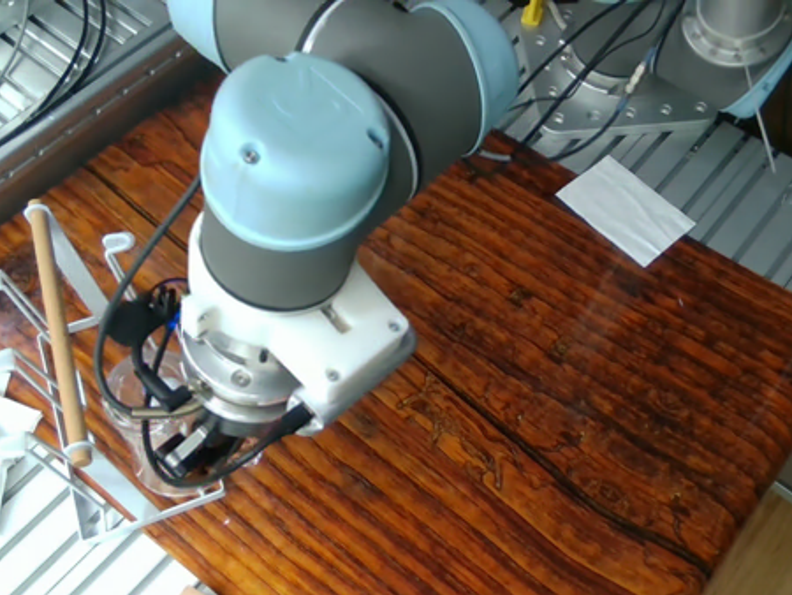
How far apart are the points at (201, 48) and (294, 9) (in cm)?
6.9
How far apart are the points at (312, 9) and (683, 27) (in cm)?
58.2
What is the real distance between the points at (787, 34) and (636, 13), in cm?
16.4
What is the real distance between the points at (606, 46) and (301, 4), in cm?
62.6
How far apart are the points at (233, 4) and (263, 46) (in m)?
0.028
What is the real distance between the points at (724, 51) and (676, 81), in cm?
9.8
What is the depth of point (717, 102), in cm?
92.0
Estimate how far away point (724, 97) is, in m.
0.904
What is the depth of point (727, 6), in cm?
76.8
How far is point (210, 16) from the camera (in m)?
0.427
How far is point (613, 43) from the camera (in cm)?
94.7
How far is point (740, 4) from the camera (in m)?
0.757
